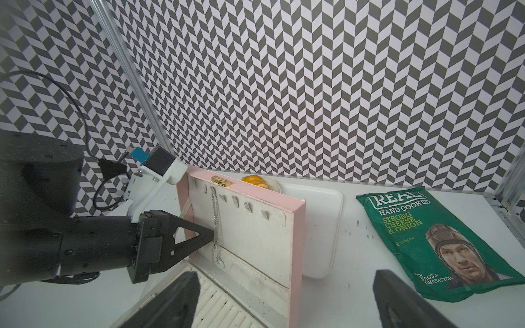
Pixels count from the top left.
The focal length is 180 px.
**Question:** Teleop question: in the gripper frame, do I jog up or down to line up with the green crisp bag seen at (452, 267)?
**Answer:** down

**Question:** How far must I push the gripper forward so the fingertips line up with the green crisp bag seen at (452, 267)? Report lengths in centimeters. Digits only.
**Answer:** 15.7

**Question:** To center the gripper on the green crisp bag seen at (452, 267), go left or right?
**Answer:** right

